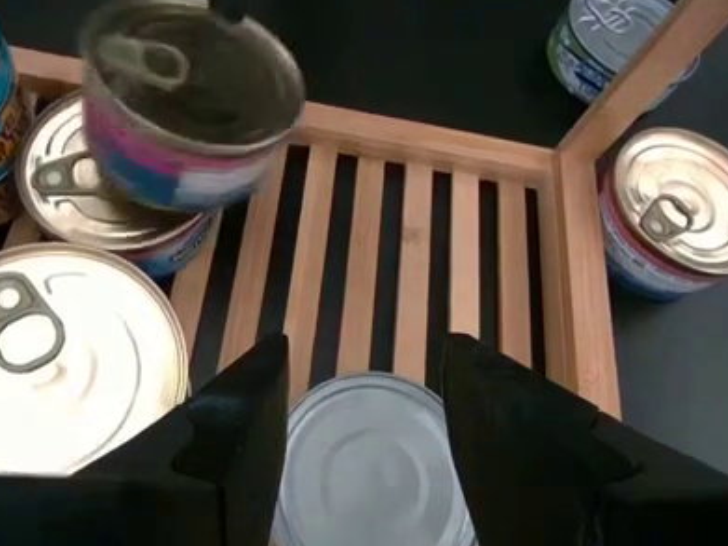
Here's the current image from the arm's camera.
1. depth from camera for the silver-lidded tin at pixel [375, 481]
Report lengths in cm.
22.7 cm
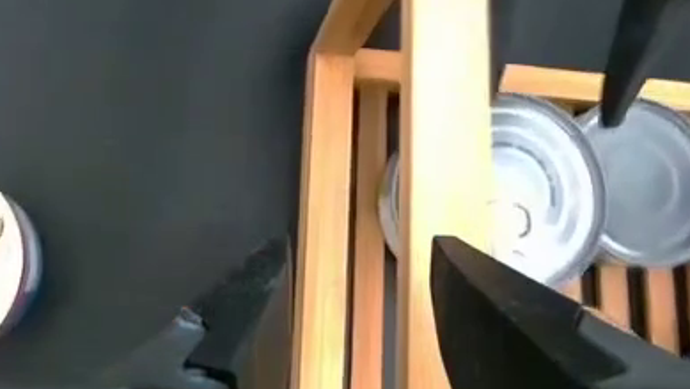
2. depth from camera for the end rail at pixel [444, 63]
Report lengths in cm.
14.2 cm
